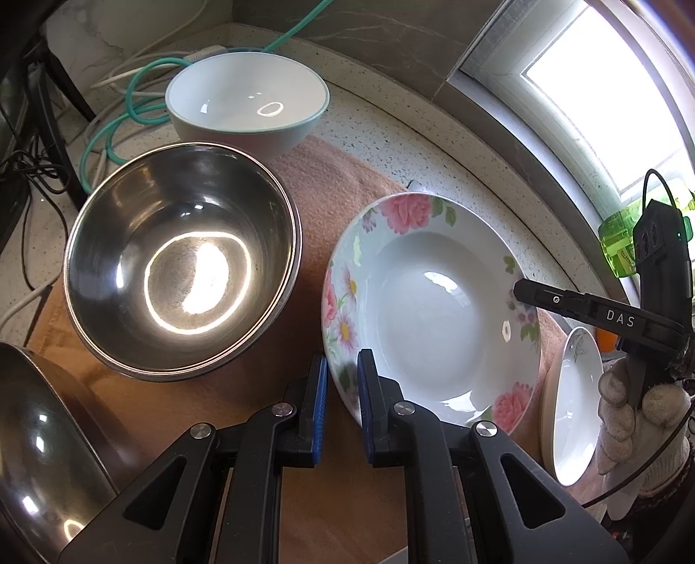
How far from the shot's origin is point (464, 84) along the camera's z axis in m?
0.253

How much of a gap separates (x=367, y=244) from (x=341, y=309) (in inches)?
1.74

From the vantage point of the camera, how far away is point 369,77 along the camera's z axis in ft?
0.861

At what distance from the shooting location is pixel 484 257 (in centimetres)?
19.1

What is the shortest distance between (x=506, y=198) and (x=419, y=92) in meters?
0.186

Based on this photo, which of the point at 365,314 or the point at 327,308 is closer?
the point at 327,308

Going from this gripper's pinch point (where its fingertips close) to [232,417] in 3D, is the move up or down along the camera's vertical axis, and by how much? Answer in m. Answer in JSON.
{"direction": "down", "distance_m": 0.034}

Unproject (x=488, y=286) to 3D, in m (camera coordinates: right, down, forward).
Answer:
(0.118, -0.001, 0.194)

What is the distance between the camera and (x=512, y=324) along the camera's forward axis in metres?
0.182

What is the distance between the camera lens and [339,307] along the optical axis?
0.439 ft

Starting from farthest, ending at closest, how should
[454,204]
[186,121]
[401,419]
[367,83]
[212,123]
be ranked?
[367,83], [454,204], [212,123], [186,121], [401,419]

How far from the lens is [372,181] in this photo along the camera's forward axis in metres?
0.201

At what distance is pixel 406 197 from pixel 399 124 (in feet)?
0.688

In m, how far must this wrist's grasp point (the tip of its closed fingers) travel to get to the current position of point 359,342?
0.016

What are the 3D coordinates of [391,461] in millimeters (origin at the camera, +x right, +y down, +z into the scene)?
(14, 51, 66)

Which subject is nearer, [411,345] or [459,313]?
[411,345]

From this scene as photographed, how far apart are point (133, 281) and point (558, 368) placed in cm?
31.6

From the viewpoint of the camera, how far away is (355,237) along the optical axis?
0.146 metres

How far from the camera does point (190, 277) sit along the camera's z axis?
12.5 cm

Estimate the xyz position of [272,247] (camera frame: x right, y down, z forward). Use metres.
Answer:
(-0.031, -0.018, 0.114)

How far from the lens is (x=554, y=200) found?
0.272 metres

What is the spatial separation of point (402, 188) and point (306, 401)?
18.5cm

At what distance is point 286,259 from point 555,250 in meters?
0.417

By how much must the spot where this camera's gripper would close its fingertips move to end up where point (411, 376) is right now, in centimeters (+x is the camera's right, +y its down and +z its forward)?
(4.4, 2.0, 2.7)

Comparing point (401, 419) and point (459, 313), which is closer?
point (401, 419)

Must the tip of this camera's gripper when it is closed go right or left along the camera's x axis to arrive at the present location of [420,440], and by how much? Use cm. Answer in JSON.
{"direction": "right", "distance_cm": 2.2}

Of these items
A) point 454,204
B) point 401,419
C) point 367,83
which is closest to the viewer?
point 401,419
